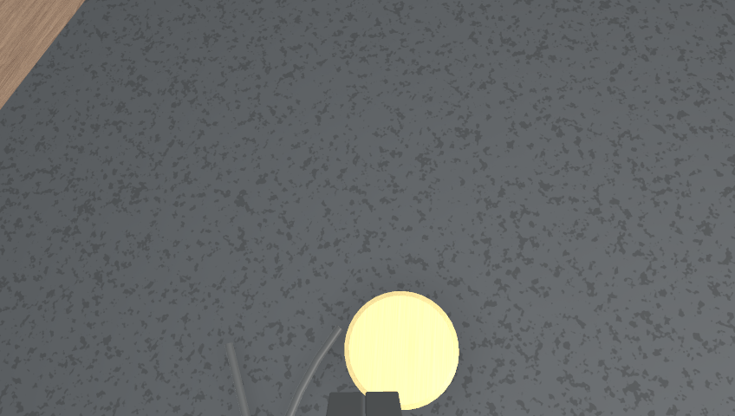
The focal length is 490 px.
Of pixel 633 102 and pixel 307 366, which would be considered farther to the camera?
pixel 633 102

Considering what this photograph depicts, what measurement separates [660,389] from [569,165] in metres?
0.19

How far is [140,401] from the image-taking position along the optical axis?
0.40 meters

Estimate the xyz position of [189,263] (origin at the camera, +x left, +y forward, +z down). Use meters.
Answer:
(0.157, 0.428, 0.049)

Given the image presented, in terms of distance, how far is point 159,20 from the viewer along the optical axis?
20.00 inches

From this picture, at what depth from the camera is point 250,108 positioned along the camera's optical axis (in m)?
0.47

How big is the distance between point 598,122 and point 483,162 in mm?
108

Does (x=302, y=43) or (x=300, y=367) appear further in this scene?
(x=302, y=43)

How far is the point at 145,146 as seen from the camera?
466mm

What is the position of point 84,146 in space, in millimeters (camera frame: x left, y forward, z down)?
(276, 473, -60)

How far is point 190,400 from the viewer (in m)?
0.40

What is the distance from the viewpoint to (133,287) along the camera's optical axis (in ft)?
1.40

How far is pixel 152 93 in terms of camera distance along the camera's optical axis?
1.584ft

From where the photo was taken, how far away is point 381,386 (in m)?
0.35

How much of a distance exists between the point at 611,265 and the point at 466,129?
0.545 ft

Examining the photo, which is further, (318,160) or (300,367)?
(318,160)

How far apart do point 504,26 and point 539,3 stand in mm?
42
